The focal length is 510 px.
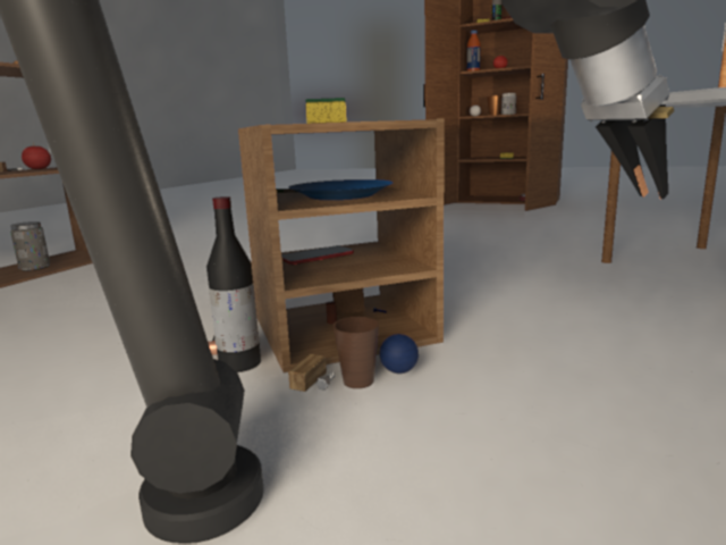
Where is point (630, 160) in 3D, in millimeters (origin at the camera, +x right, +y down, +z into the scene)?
(286, -120, 544)

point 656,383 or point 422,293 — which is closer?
point 656,383

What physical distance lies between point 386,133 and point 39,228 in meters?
1.23

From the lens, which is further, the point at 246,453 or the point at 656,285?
the point at 656,285

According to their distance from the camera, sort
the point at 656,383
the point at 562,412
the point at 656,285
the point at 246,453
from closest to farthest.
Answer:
the point at 246,453, the point at 562,412, the point at 656,383, the point at 656,285

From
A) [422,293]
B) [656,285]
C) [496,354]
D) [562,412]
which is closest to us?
[562,412]

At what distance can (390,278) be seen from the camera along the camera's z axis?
2.985 ft

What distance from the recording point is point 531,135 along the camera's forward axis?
2355 mm

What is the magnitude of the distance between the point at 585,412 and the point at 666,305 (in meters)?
0.55

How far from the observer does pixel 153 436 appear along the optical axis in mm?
489

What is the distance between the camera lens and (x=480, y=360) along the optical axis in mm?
899

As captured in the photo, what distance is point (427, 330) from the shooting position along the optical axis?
1004 millimetres

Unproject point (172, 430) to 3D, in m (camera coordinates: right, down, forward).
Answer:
(-0.183, 0.153, 0.491)

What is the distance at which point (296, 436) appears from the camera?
69.4 cm

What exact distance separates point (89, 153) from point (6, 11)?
12.1 cm

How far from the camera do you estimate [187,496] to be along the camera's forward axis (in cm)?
53.0

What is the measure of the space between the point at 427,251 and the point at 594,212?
66.02 inches

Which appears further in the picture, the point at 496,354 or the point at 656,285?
the point at 656,285

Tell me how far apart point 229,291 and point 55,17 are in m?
0.50

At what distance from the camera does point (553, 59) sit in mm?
2350

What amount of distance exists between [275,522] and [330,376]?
31.2 centimetres

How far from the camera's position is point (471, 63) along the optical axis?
2631mm

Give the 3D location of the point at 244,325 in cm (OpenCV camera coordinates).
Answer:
(-20.4, 9.1, 87.4)
